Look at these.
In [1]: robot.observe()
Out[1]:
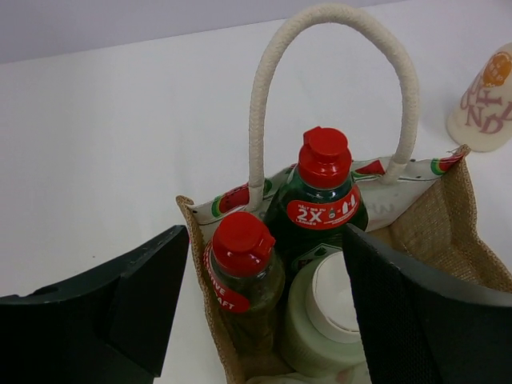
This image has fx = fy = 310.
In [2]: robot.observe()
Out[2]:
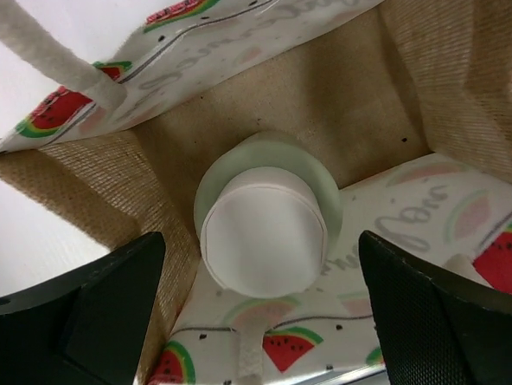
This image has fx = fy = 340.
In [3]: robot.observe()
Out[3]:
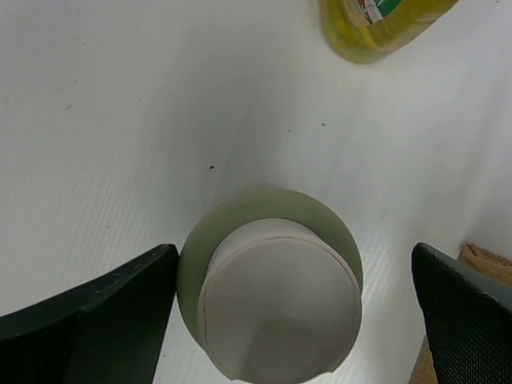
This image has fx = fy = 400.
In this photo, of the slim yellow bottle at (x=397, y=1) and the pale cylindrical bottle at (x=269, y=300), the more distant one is the slim yellow bottle.
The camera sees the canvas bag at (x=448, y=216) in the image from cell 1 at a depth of two hundred thirty-one millimetres.
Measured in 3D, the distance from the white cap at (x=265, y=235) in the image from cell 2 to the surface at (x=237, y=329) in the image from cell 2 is seventy-three millimetres.
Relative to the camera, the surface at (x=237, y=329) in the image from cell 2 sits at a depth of one hundred sixty-eight millimetres.
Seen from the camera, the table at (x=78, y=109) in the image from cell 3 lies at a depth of two hundred fifty-nine millimetres.
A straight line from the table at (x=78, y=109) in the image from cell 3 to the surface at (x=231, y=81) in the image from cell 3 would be ninety-six millimetres long.
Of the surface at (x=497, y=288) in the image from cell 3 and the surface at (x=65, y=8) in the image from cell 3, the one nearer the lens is the surface at (x=497, y=288) in the image from cell 3.
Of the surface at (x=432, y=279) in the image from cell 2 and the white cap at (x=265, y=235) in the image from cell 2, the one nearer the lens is the surface at (x=432, y=279) in the image from cell 2.
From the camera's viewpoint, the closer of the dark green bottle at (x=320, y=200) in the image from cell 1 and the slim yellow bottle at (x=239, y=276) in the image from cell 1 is the slim yellow bottle.
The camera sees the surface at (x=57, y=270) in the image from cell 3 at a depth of two hundred sixty millimetres.
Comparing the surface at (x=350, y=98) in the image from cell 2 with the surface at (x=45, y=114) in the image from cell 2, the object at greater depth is the surface at (x=350, y=98) in the image from cell 2.
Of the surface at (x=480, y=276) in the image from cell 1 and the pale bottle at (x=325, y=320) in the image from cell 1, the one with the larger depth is the surface at (x=480, y=276) in the image from cell 1.
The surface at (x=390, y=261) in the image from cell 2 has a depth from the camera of one hundred eleven millimetres.
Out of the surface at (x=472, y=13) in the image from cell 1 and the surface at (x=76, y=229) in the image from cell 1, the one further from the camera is the surface at (x=472, y=13) in the image from cell 1.
